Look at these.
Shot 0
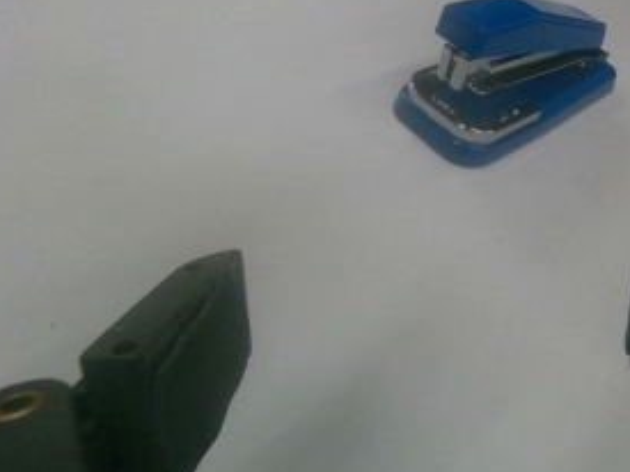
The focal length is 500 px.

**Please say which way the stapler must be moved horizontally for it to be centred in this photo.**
left

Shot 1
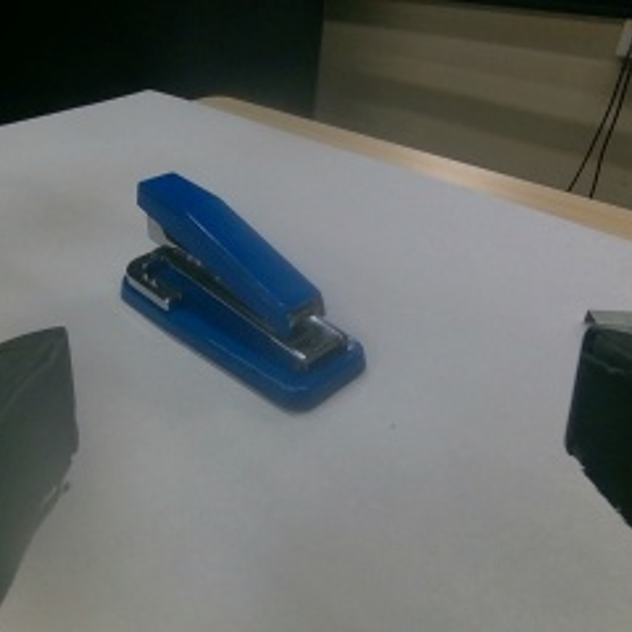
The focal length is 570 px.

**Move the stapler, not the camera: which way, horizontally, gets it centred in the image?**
right

